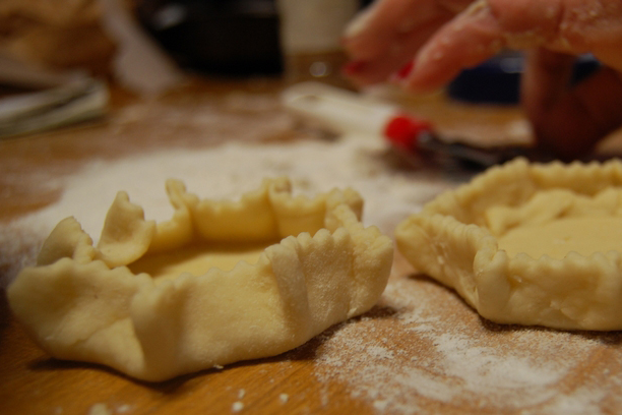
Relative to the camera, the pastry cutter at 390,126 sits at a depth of 0.273 meters.
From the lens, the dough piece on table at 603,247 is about 0.178 meters away.
